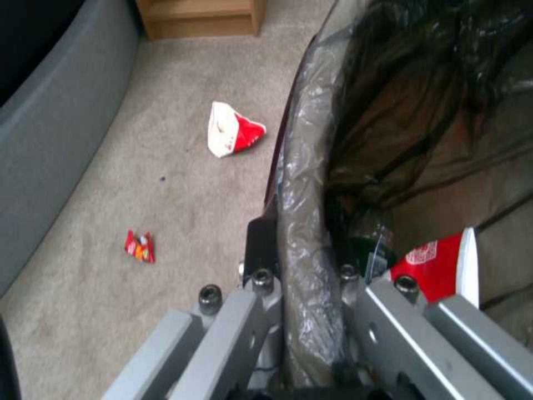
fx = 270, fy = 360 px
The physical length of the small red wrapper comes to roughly 0.067 m.
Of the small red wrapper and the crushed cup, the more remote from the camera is the crushed cup.
